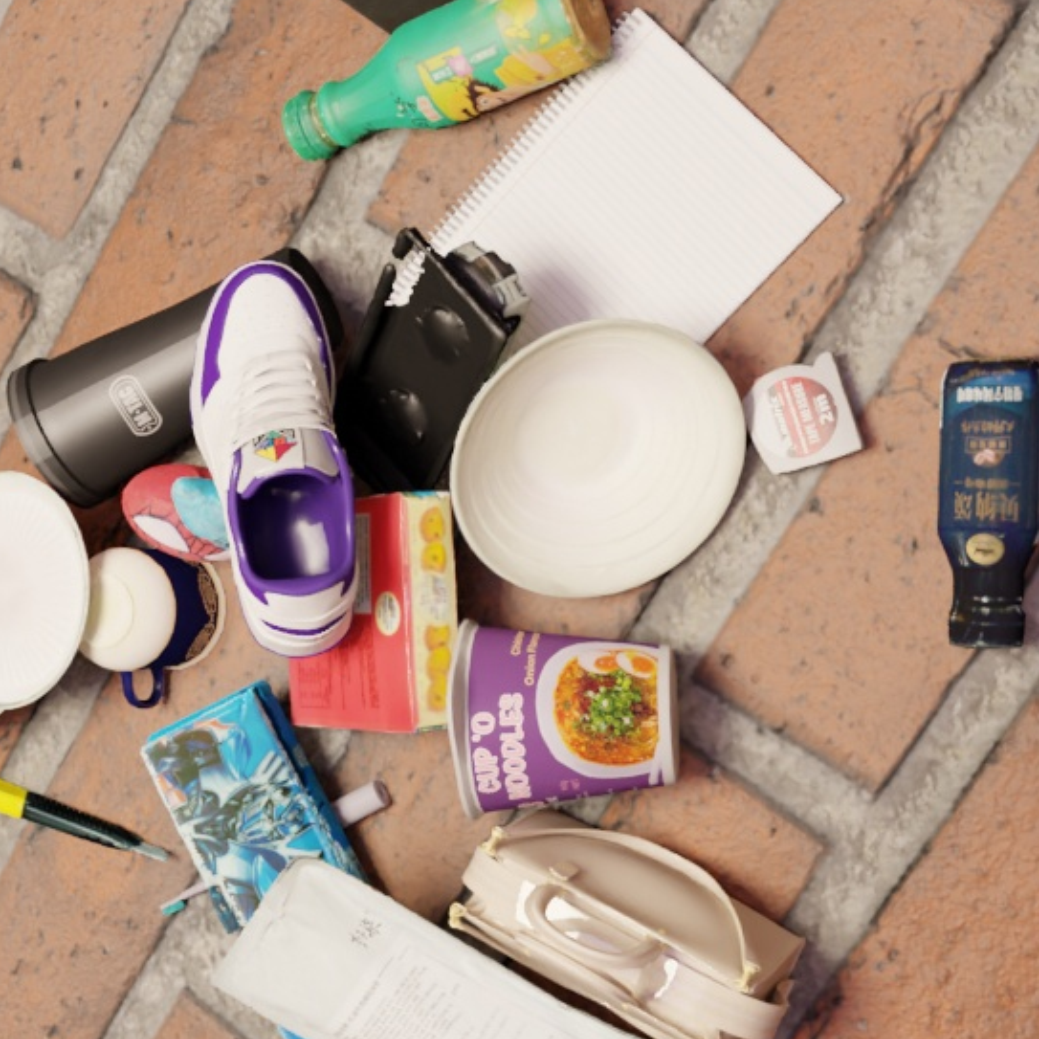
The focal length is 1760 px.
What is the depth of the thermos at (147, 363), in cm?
115.1
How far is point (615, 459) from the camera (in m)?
1.01
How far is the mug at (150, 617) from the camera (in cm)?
117.0
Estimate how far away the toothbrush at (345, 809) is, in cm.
117.5
